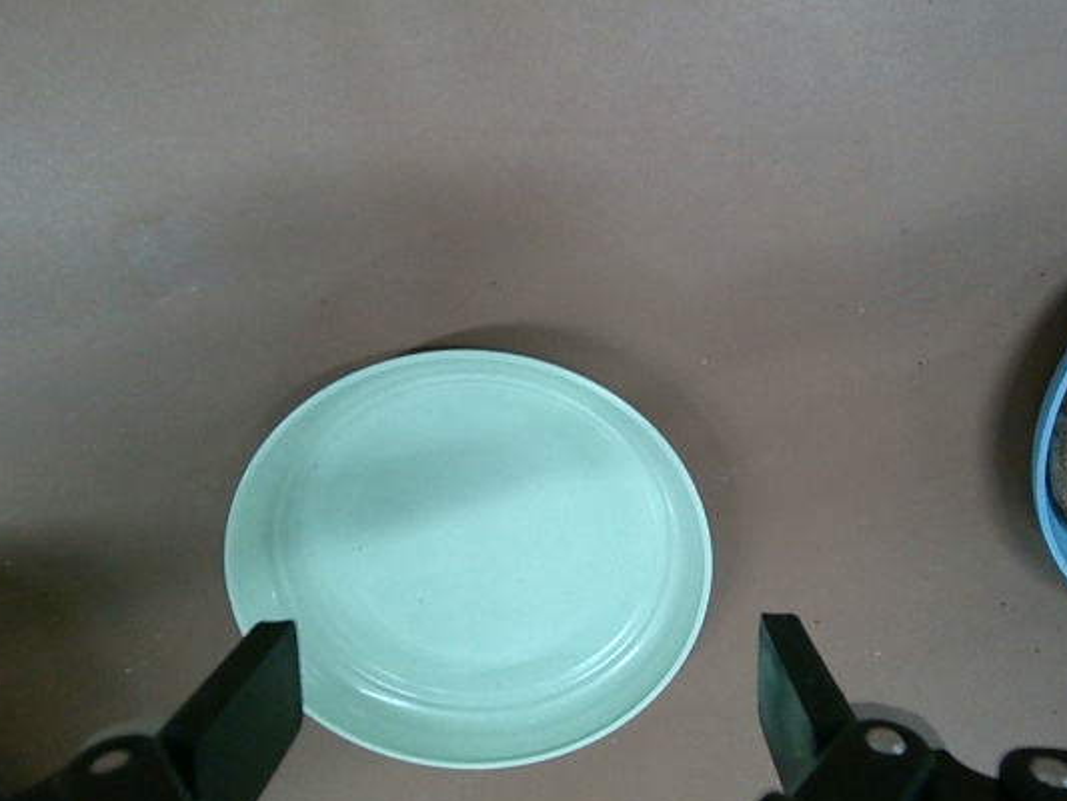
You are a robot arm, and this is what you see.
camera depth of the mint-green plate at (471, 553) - 0.340 m
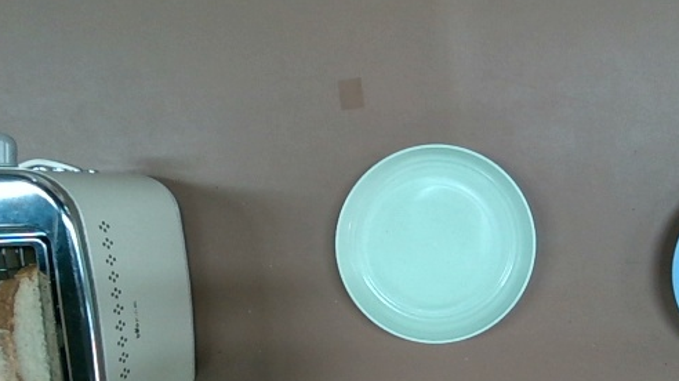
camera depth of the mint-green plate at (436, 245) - 0.552 m
